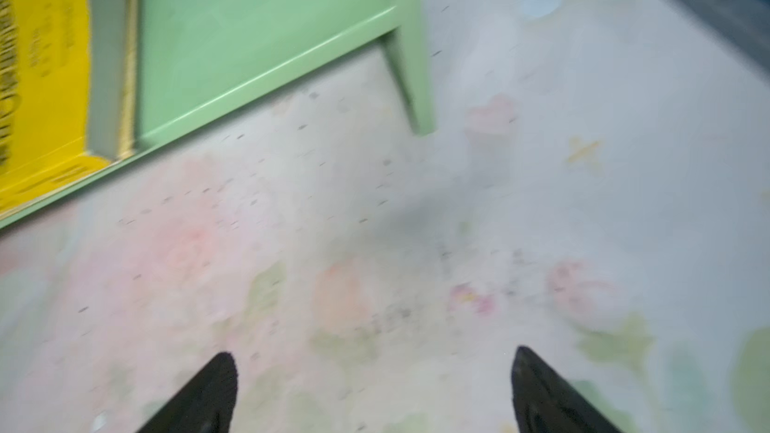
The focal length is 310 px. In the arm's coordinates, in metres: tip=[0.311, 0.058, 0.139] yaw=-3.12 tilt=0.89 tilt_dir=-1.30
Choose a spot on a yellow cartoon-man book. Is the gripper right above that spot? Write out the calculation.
Yellow cartoon-man book: at (10, 88)
Spot straight below the gripper: (421, 342)
Offset right in the image ≈ -0.186 m
Offset up in the image ≈ 0.118 m
Image right, in the arm's axes = (cos(yaw), sin(yaw)) = (cos(-3.12), sin(-3.12)) = (-1.000, -0.022)
Image up, in the arm's axes = (-sin(yaw), cos(yaw)) = (0.022, -1.000)
Move = offset right * image right + offset up * image up = -0.186 * (-1.000, -0.022) + 0.118 * (0.022, -1.000) = (0.189, -0.114) m
New position = tip + move = (0.311, 0.058) + (0.189, -0.114) = (0.500, -0.056) m
Distance to move = sqrt(0.189^2 + (-0.114)^2) = 0.221 m
Lined up (within 0.02 m)? 0.221 >= 0.02, so no
